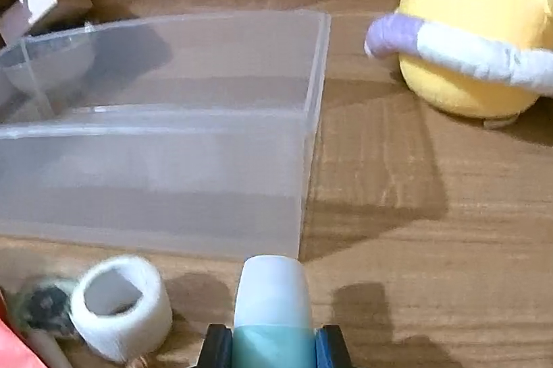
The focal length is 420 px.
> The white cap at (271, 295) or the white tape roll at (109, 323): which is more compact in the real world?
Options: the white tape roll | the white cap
the white cap
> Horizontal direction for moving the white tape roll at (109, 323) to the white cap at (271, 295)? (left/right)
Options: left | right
right
